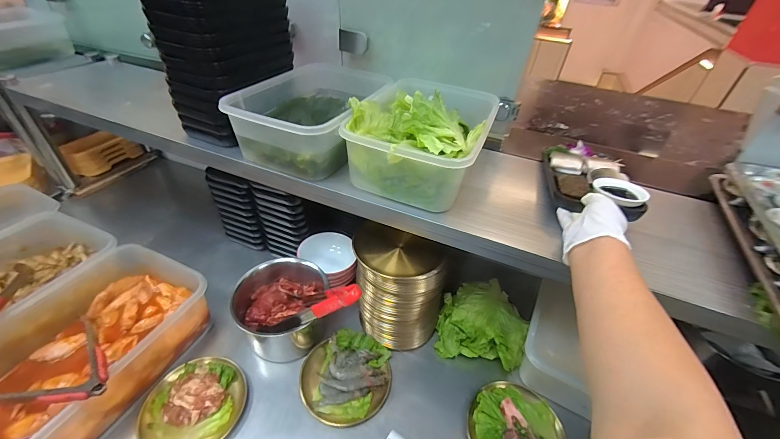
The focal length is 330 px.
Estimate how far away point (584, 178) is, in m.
0.558
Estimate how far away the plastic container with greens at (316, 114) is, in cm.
66.9
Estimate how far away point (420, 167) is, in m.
0.544
